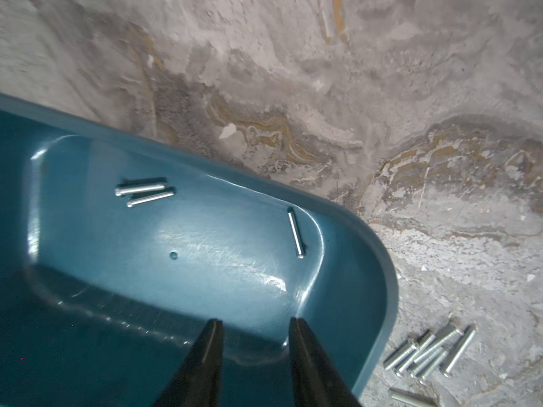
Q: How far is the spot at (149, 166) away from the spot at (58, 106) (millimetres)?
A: Around 73 mm.
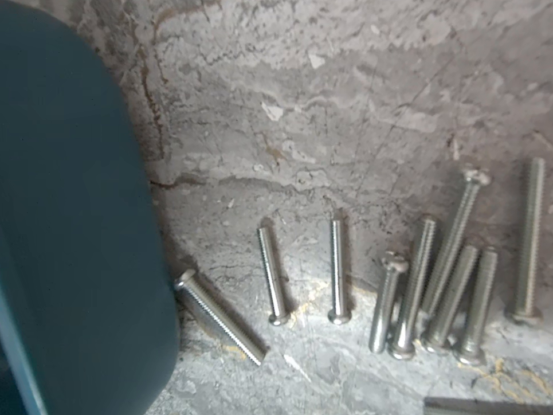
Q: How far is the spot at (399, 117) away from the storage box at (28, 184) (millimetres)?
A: Around 96 mm.
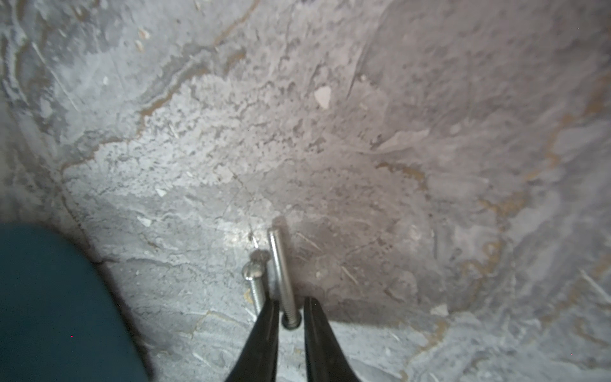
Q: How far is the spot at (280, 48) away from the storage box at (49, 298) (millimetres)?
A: Around 138 mm.
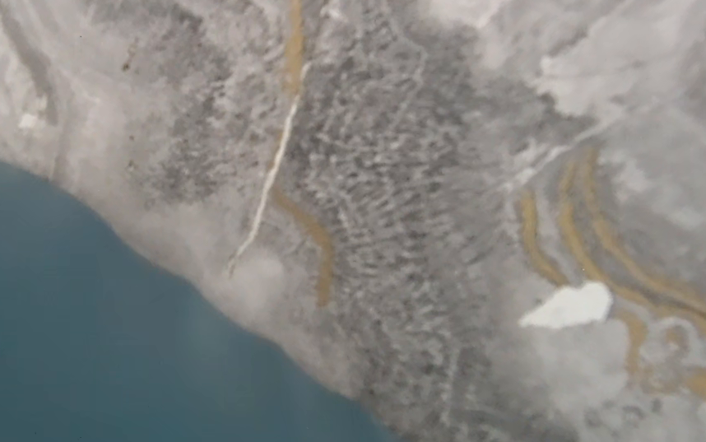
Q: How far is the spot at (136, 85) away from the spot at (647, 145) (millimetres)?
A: Around 75 mm.
